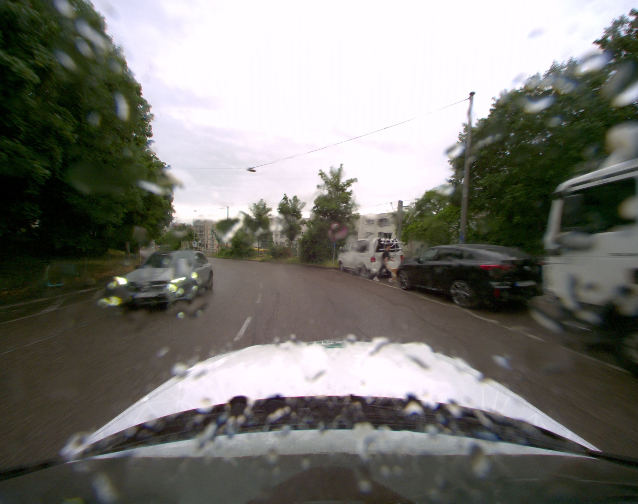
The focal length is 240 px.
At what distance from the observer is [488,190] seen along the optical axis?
2071 centimetres

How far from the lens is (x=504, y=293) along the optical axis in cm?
522

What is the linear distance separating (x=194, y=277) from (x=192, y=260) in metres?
1.88

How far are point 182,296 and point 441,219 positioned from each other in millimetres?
30726

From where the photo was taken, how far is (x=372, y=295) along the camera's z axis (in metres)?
7.79

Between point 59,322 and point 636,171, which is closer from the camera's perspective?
point 636,171

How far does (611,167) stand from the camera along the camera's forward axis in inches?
113

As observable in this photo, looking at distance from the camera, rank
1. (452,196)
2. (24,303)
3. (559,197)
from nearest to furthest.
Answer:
1. (559,197)
2. (24,303)
3. (452,196)

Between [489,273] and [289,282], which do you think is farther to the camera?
[289,282]

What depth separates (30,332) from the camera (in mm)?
4870

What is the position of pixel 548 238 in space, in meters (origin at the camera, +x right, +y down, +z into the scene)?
(3.43, -0.18, 3.64)

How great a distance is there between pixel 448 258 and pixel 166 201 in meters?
16.6

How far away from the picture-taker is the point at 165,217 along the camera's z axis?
25266mm

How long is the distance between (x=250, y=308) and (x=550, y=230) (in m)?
6.37

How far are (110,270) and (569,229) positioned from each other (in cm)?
2144

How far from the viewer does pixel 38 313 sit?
21.7 feet

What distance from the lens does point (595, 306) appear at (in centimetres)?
302

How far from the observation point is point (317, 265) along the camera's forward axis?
61.4 ft

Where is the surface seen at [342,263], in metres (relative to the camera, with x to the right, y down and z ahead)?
(1.16, 0.79, 14.53)

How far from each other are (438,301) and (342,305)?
269 centimetres

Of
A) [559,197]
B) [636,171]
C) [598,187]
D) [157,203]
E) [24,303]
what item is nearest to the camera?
[636,171]

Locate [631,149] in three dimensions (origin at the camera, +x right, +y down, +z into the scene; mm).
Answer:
(3607, -1165, 2791)

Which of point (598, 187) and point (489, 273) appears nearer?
point (598, 187)
